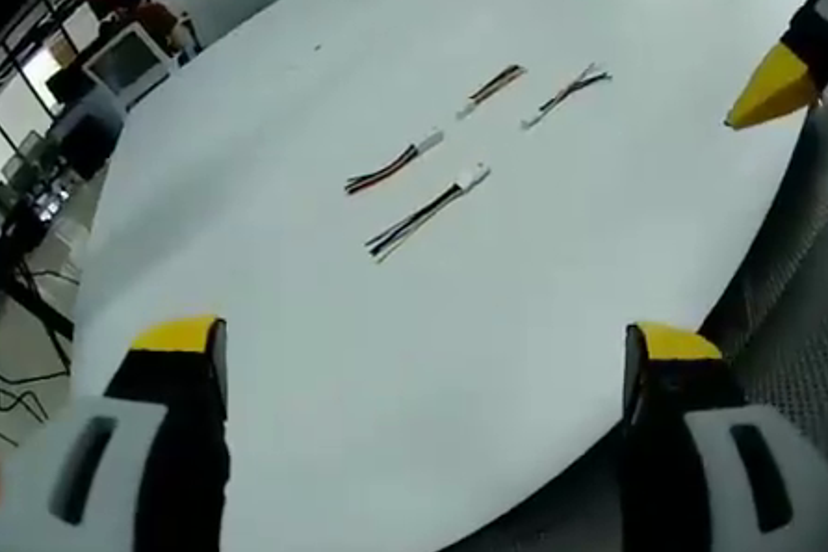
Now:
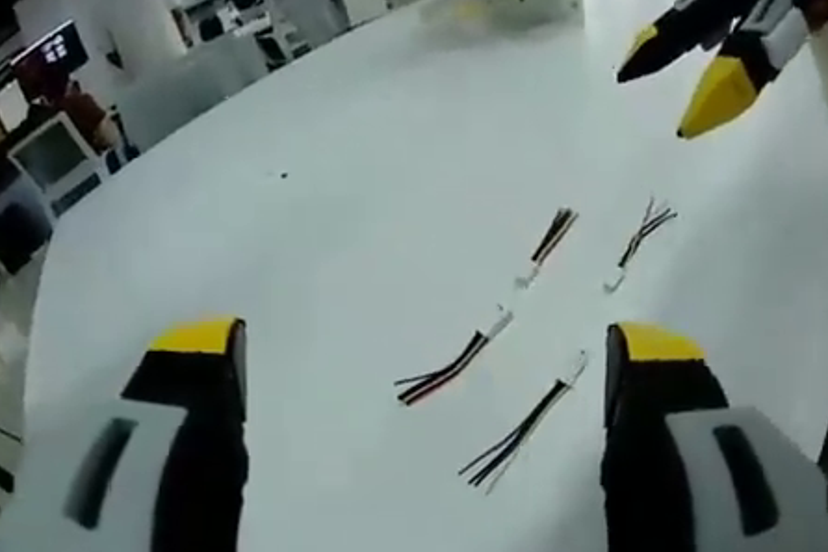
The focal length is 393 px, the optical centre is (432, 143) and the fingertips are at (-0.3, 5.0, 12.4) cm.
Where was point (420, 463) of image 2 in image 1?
[343, 236]
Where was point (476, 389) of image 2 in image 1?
[398, 185]
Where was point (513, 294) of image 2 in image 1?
[450, 122]
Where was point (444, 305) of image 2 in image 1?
[397, 123]
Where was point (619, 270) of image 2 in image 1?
[539, 112]
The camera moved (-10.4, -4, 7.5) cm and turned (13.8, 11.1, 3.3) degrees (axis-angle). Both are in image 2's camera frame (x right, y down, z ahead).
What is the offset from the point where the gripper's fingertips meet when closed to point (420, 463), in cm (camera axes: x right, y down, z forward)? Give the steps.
Same point in image 1: (343, 236)
Lens distortion: noticeable, but triangulation still works here
Corrected for the turn = (343, 236) rotated by (-13.8, -11.1, -3.3) degrees = (254, 364)
Shift in x = 254 - 420 = -166 px
Pixels from centre = 254 - 432 = -178 px
Depth = (focal length * move right - pixels from centre * move ahead) / shift = (393 * (-10.4) - (-178) * 7.5) / (-166) = (-4087.2 - (-1335)) / (-166) = -2752.2 / (-166) = 16.6 cm
Right of the camera ≈ -0.6 cm
Down from the camera ≈ 18.0 cm
Offset = (right, down, depth) - fingertips = (-0.6, 18.0, 16.6) - (-0.3, 5.0, 12.4) = (-0.3, 13.0, 4.2) cm
Between the fingers? no
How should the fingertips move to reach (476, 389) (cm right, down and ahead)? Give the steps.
Same point in image 1: (398, 185)
Lens distortion: noticeable, but triangulation still works here
Corrected for the turn = (398, 185) rotated by (-13.8, -11.1, -3.3) degrees = (320, 294)
Shift in x = 320 - 476 = -156 px
Pixels from centre = 320 - 432 = -112 px
Depth = (focal length * move right - pixels from centre * move ahead) / shift = (393 * (-10.4) - (-112) * 7.5) / (-156) = (-4087.2 - (-840)) / (-156) = -3247.2 / (-156) = 20.8 cm
Right of the camera ≈ 2.7 cm
Down from the camera ≈ 15.3 cm
Offset = (right, down, depth) - fingertips = (2.7, 15.3, 20.8) - (-0.3, 5.0, 12.4) = (3.0, 10.3, 8.4) cm
Between the fingers? no
